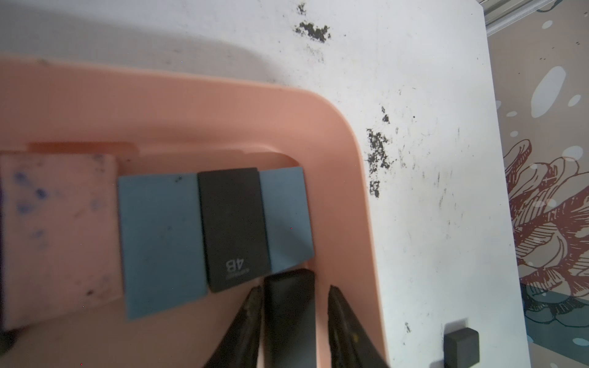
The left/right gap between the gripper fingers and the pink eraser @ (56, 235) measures 6.9cm left.
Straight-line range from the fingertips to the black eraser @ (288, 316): 0.9cm.
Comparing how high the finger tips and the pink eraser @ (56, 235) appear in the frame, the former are lower.
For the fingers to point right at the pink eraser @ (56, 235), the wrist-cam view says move up.
